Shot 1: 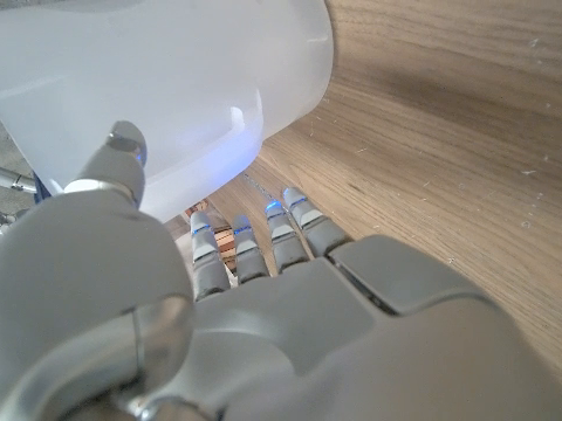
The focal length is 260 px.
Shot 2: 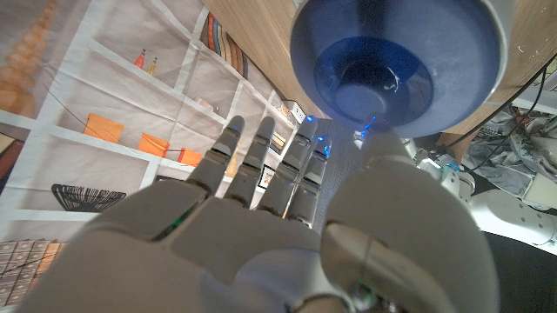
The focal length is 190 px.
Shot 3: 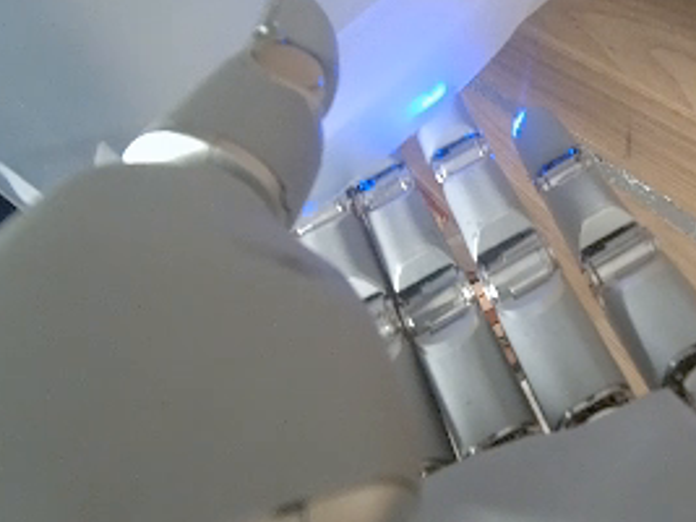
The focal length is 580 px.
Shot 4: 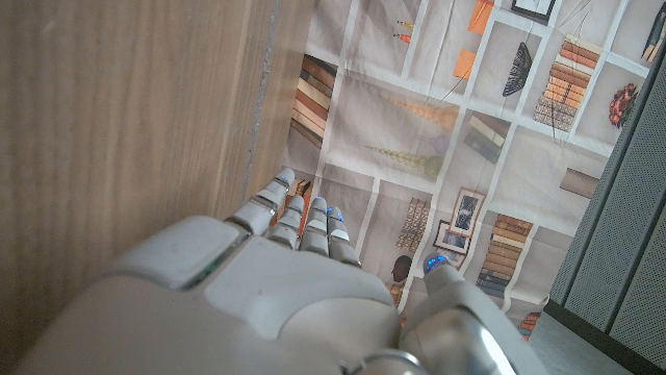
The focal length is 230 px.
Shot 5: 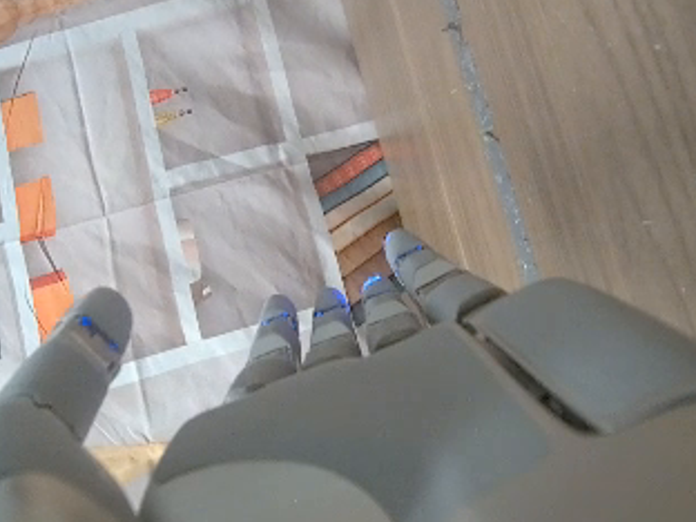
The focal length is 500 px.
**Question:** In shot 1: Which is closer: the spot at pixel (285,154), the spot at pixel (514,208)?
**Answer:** the spot at pixel (514,208)

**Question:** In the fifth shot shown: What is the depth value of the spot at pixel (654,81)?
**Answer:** approx. 157 millimeters

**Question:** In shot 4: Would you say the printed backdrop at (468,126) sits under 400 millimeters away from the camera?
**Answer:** no

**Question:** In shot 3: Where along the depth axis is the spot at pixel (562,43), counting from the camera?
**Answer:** approx. 386 millimeters

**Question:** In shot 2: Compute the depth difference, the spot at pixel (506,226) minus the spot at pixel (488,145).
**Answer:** approx. -994 millimeters

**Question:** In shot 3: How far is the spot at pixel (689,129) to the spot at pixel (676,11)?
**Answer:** approx. 62 millimeters

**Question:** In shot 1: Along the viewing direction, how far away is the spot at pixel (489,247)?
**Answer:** approx. 245 millimeters

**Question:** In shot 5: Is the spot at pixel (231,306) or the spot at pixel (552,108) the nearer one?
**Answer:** the spot at pixel (552,108)

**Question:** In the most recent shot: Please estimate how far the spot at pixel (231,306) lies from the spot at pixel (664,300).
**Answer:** approx. 394 millimeters

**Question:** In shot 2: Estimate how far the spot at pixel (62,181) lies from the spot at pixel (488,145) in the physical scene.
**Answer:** approx. 2235 millimeters

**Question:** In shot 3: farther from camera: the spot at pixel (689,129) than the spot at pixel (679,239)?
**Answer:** no

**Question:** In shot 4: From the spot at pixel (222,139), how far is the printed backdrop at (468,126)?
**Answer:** approx. 580 millimeters

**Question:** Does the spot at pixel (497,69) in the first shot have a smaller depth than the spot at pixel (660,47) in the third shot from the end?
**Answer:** yes

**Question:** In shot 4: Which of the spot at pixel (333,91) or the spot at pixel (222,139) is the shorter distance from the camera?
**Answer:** the spot at pixel (222,139)

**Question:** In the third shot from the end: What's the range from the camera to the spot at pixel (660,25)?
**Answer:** approx. 292 millimeters

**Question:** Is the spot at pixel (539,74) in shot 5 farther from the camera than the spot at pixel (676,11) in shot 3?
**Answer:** no

